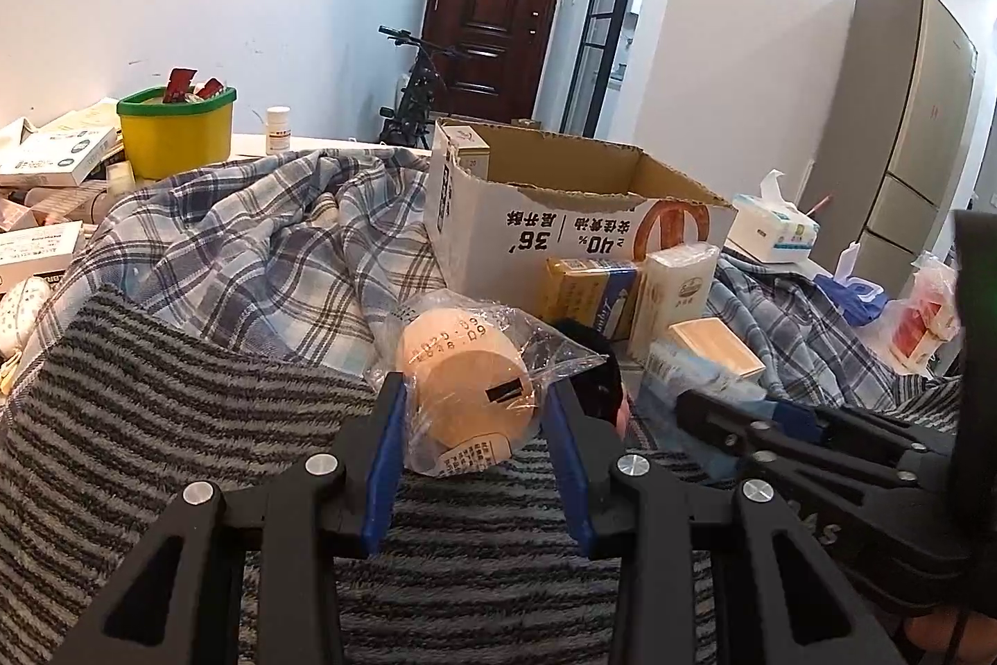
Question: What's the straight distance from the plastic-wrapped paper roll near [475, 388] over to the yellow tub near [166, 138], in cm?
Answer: 42.5 cm

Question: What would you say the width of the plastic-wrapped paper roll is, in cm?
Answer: 3.2 cm

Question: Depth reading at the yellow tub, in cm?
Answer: 33.9 cm

